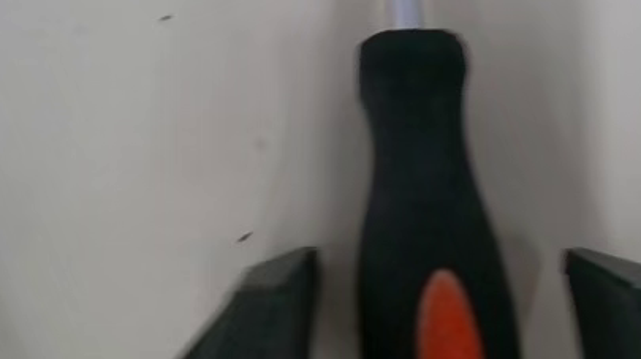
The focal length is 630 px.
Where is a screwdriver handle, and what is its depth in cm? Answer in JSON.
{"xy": [440, 332], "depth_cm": 8.6}
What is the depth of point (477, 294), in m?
0.088
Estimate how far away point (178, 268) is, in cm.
10.1
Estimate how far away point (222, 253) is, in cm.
10.2
